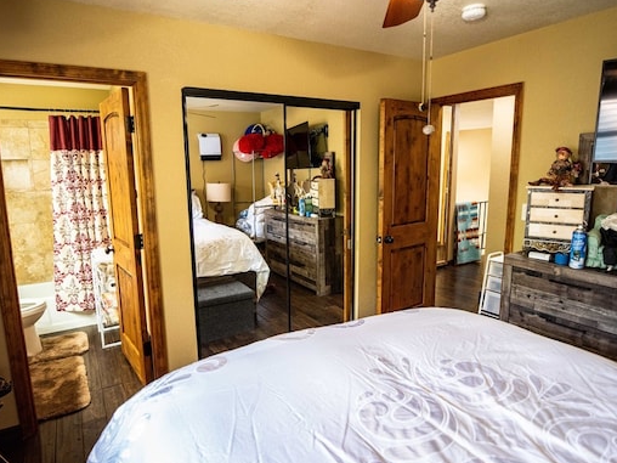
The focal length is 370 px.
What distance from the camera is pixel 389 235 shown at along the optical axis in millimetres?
3211

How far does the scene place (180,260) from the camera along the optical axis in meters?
2.45

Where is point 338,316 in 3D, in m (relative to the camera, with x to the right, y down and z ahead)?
(0.28, 0.83, 3.66)

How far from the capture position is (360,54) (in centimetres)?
303

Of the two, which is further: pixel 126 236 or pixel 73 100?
pixel 73 100

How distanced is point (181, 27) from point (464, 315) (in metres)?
2.33

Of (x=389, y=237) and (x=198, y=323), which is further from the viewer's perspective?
(x=389, y=237)

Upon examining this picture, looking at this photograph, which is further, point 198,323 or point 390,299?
point 390,299

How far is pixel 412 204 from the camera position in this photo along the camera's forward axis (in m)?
3.36

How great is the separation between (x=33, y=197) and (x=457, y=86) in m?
4.07

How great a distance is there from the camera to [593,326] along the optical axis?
7.37 feet

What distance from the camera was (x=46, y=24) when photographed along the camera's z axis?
1.89 m

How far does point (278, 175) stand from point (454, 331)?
1.88 m

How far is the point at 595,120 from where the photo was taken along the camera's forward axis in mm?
2473

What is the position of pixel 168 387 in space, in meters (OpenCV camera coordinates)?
(-0.49, 0.54, 1.26)

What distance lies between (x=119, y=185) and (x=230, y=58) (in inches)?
45.9

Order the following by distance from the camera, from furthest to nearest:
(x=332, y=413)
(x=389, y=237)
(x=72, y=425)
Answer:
(x=389, y=237), (x=72, y=425), (x=332, y=413)

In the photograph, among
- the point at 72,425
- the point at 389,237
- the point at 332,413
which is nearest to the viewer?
the point at 332,413

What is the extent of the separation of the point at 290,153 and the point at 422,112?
124 centimetres

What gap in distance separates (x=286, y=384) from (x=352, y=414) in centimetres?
25

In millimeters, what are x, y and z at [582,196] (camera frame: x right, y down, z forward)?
(1685, -219, 2386)

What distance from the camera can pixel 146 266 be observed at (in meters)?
2.35

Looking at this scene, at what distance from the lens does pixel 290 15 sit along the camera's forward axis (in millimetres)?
2256
